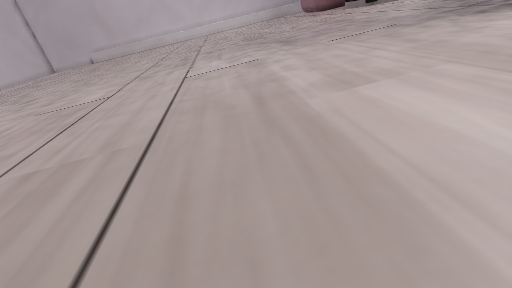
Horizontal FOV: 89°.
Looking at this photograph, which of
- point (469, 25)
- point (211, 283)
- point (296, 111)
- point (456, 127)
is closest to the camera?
point (211, 283)

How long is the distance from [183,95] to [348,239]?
1.328 feet

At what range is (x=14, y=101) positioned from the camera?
101.5 cm

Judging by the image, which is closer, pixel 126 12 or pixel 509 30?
pixel 509 30

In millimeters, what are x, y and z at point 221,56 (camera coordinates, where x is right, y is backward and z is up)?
(-110, -842, 280)

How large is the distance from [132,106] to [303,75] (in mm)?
308

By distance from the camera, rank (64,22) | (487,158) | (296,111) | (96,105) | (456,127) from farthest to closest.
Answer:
(64,22)
(96,105)
(296,111)
(456,127)
(487,158)

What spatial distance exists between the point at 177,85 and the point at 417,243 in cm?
53.6

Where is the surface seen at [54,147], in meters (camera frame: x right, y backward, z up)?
(-0.273, -0.357, -0.005)

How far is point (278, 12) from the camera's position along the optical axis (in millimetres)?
2555

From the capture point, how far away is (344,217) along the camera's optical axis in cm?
13.5

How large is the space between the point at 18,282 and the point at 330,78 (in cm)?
35.8

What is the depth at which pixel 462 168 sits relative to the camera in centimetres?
14.8

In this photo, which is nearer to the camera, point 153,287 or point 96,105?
point 153,287

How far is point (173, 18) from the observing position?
2502 mm

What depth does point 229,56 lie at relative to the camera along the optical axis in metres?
0.799

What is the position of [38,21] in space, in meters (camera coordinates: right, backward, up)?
(-1.952, -2.362, 1.099)

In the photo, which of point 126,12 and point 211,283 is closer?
point 211,283

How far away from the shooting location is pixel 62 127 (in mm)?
451

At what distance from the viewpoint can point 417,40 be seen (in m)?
0.446

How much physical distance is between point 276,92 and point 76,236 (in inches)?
10.61

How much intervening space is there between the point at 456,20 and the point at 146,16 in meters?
2.586

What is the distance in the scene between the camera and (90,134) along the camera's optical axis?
375 millimetres
